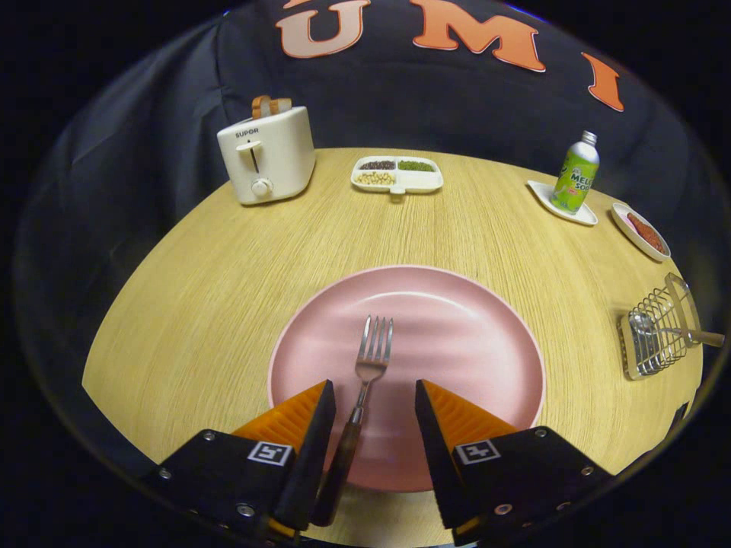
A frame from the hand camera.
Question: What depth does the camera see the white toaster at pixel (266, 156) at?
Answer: The depth is 12.7 in.

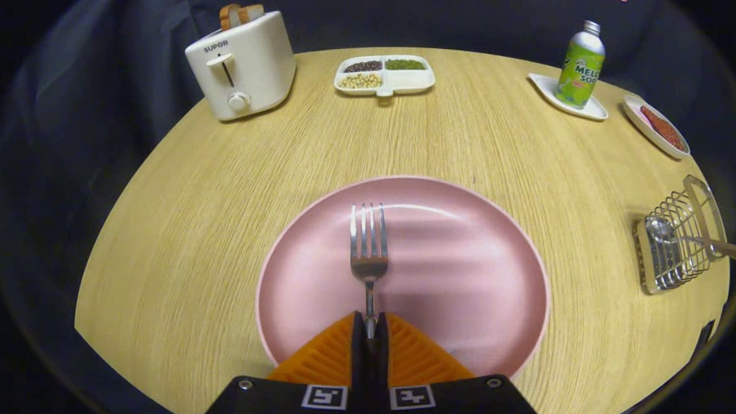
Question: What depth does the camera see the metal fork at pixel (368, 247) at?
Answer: The depth is 8.3 in.

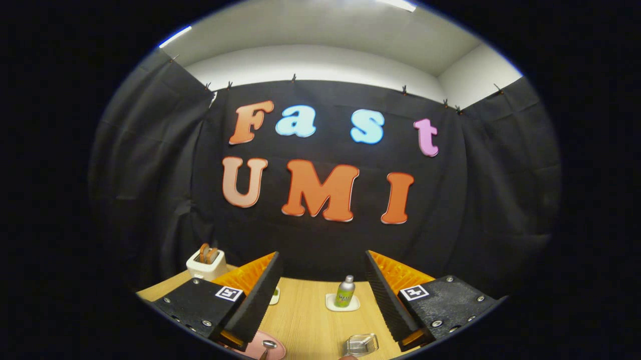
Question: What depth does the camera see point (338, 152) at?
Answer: The depth is 33.0 in.

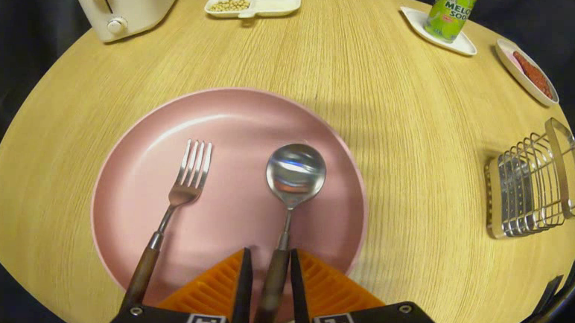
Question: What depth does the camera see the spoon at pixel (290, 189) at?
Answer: The depth is 6.9 in.

